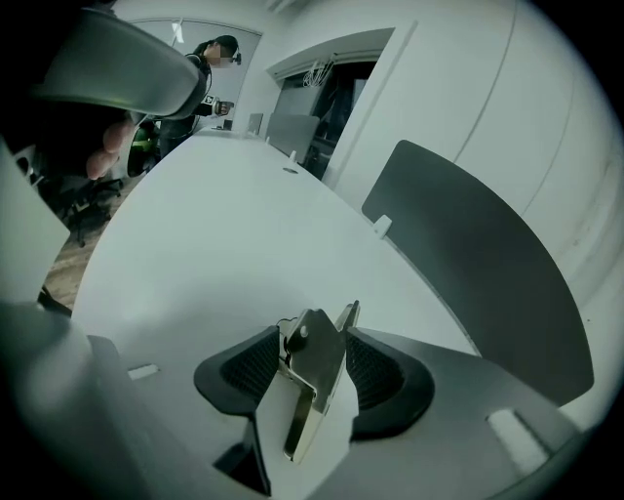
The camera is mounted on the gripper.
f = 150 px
d(point (286, 120), the desk at pixel (195, 254)): 105 centimeters.
d(point (343, 114), point (436, 213)): 139 centimeters.
d(point (410, 215), point (375, 325)): 27 centimeters.
d(point (284, 277), point (180, 312)): 12 centimeters.
deeper of the desk at pixel (195, 254) and point (436, 213): Point (436, 213).
point (284, 277)-point (343, 114) closer to camera: Point (284, 277).
